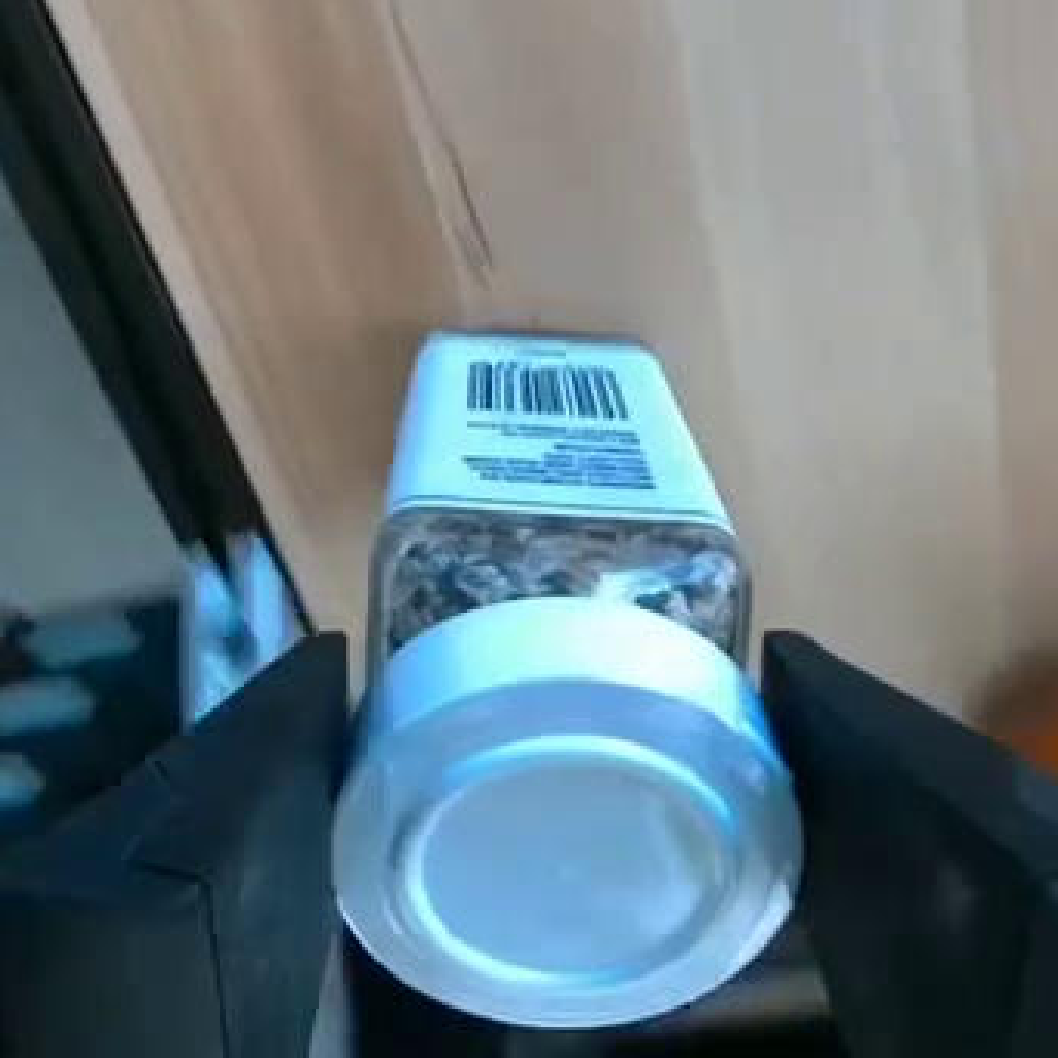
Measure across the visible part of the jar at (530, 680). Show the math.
True size: about 3.4 cm
Edge pixels: (369, 680), (747, 680)
Size in the image = 747 - 369 = 378 px
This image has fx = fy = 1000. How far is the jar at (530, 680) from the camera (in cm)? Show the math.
Depth = focal length * true size / size in the image = 1000 * 3.4 / 378 = 9.0 cm
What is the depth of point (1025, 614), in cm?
19.7
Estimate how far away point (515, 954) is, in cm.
8.9
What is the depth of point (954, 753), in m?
0.07
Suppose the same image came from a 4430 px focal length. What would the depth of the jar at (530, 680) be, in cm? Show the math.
Depth = focal length * true size / size in the image = 4430 * 3.4 / 378 = 39.8 cm
